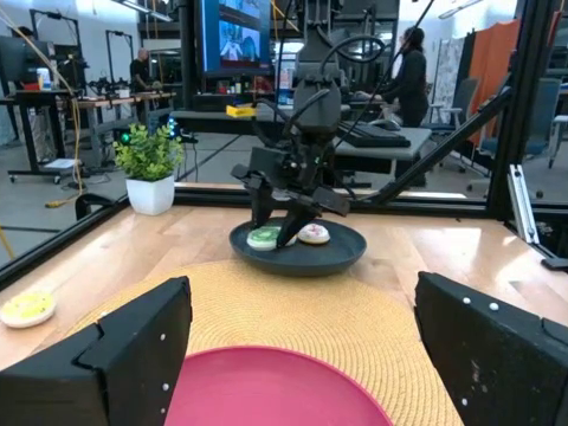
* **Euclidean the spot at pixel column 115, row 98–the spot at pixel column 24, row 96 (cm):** 75.3
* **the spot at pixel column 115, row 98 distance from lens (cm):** 334.5
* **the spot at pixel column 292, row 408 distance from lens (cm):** 29.0
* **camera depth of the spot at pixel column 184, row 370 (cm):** 31.1
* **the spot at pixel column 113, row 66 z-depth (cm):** 397.4
